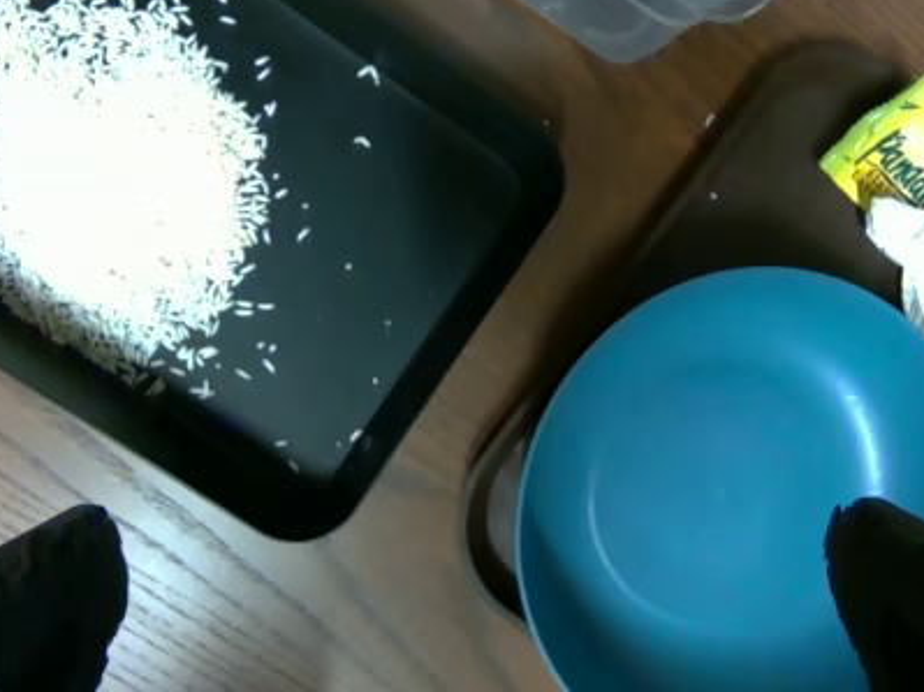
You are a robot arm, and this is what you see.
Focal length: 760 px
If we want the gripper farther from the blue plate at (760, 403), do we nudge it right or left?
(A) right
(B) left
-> B
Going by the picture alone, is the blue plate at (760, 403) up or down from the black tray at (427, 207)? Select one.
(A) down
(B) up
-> A
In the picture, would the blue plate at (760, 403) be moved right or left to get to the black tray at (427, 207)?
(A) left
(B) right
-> A
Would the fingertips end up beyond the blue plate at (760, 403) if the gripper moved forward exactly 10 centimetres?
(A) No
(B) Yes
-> A
